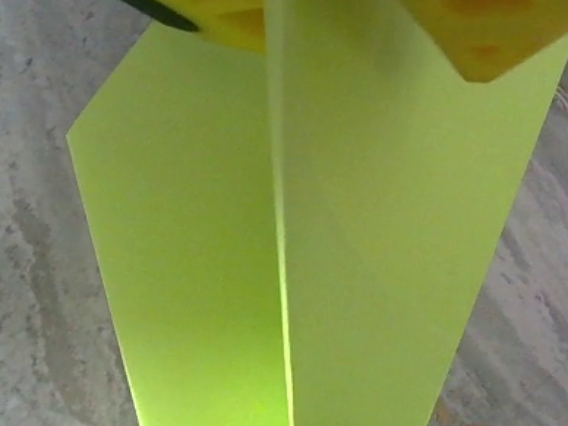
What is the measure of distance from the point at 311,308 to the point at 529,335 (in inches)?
2.17

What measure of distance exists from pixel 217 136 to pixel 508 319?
0.076m

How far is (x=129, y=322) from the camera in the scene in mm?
112

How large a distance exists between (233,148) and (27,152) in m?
0.044

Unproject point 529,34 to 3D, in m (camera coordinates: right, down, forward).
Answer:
(0.030, -0.022, 0.071)

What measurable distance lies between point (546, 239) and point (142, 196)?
0.093m

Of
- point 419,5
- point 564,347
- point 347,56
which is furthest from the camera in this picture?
point 564,347

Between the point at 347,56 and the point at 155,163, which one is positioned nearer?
the point at 347,56

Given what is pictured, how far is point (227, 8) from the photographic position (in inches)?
3.28

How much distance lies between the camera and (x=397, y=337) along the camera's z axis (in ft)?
0.365

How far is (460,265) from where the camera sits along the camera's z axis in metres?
0.123

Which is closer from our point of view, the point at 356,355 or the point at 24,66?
the point at 356,355

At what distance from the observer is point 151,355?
110mm

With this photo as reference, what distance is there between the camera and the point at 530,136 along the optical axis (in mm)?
142

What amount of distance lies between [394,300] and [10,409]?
75 mm

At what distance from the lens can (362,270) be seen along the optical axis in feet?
0.353

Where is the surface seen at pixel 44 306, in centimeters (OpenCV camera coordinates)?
(-4.7, 1.8, 11.1)

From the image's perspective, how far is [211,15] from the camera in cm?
8.6

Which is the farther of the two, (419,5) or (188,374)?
(188,374)

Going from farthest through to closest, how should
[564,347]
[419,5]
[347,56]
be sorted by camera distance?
1. [564,347]
2. [347,56]
3. [419,5]

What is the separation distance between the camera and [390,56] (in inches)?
4.21

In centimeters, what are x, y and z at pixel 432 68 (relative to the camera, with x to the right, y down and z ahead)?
(3.0, -2.9, 11.8)

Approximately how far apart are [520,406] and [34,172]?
11.4cm
